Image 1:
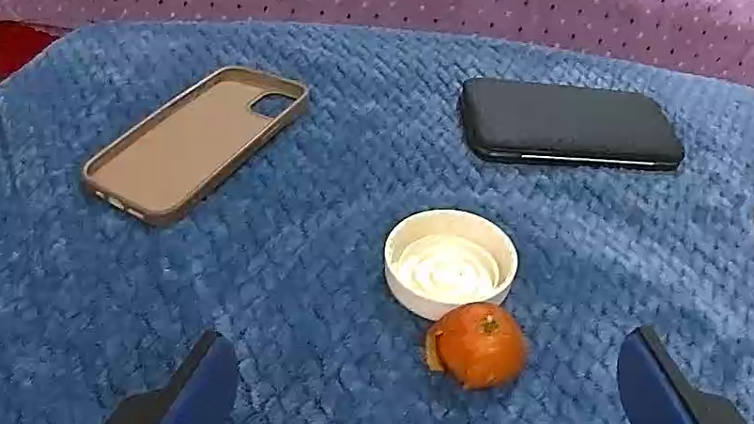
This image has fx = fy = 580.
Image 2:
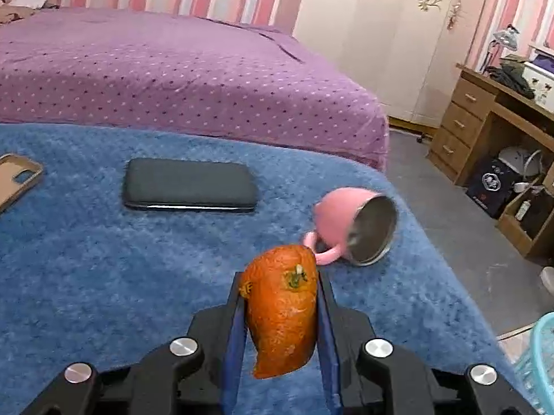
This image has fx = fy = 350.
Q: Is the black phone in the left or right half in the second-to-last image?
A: Right
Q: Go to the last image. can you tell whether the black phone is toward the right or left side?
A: Left
